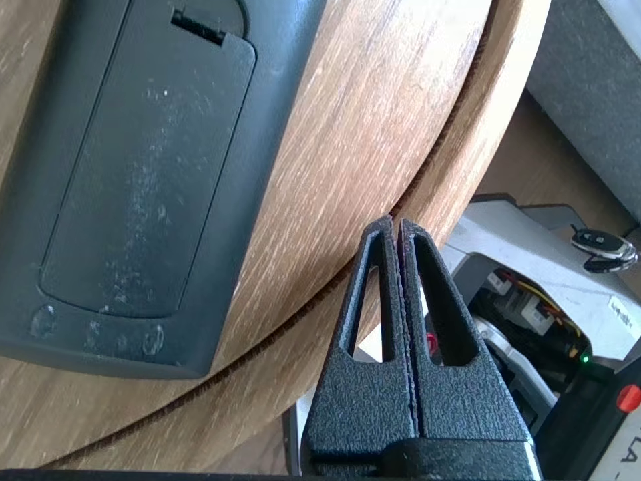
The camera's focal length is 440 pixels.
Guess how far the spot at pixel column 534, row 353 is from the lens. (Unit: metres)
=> ~0.704 metres
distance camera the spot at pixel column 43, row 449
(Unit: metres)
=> ~0.108 metres
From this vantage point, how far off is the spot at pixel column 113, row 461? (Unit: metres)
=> ~0.112 metres
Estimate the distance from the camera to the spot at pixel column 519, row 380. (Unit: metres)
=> ~0.627 metres
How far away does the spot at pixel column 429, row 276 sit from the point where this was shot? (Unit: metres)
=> ~0.101 metres
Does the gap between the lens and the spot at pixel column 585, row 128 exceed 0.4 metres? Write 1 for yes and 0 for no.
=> 1
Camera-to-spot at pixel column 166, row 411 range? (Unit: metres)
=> ~0.115 metres
